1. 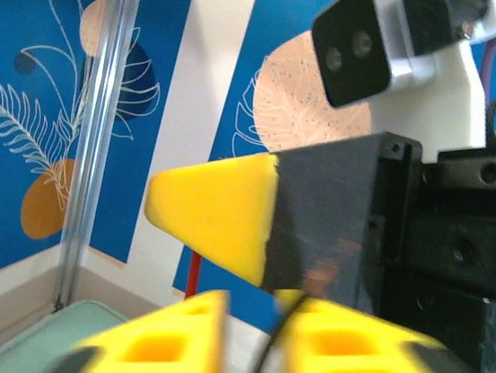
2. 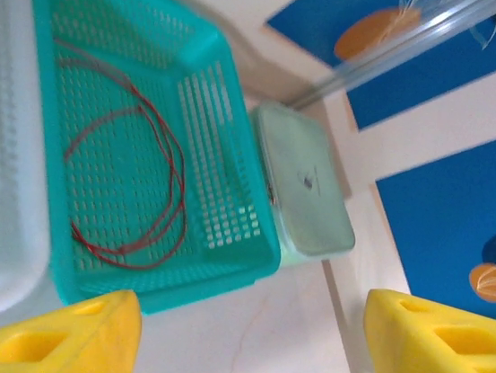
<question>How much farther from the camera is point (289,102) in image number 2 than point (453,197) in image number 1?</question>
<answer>725 mm</answer>
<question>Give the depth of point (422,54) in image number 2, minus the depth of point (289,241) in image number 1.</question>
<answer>585 mm</answer>
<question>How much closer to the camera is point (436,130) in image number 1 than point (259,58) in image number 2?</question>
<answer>526 mm</answer>
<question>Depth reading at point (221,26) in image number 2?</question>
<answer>550 mm</answer>
